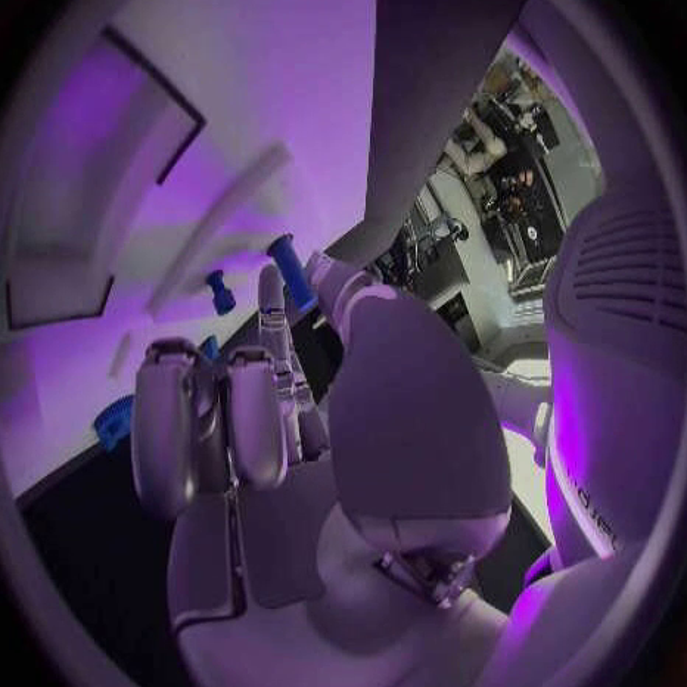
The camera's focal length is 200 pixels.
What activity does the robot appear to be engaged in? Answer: The robotic hand appears to be reaching toward or handling small blue objects.
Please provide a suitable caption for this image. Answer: A robotic hand beside blue parts in purple light, seen through a fisheye lens.
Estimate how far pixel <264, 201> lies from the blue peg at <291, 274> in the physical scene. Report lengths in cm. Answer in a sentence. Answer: It's about 4.5 cm.
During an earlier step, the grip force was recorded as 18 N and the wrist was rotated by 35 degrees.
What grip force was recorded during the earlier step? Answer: The recorded grip force was 18 N.
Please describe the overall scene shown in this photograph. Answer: A wide, circular fisheye view shows a robotic hand with jointed fingers under purple lighting. Several blue objects lie near the fingers, beside a pale surface. A cluttered area with assorted equipment is visible in the background at the upper right.
